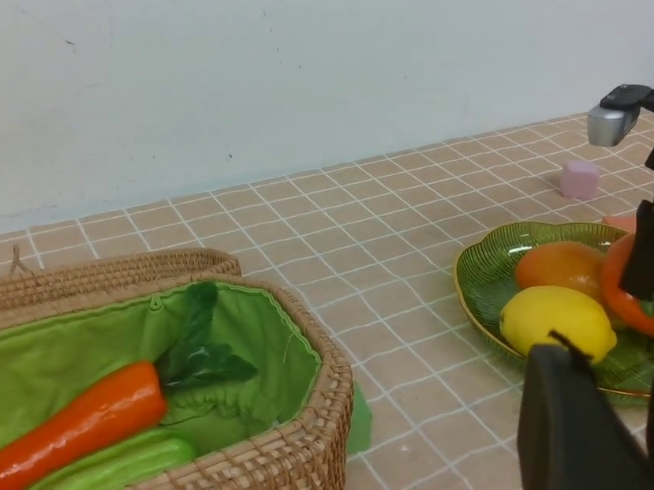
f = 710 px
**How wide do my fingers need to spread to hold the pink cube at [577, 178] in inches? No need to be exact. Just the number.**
2

